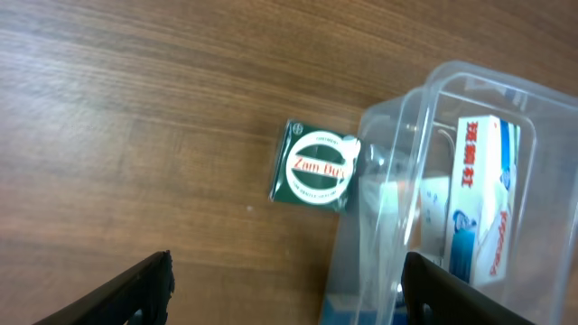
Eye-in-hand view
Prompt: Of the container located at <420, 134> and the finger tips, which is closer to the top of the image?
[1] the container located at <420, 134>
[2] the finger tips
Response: 1

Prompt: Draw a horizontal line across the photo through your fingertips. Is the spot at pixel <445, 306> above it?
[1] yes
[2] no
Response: 2

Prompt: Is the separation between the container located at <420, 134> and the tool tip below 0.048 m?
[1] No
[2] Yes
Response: 1

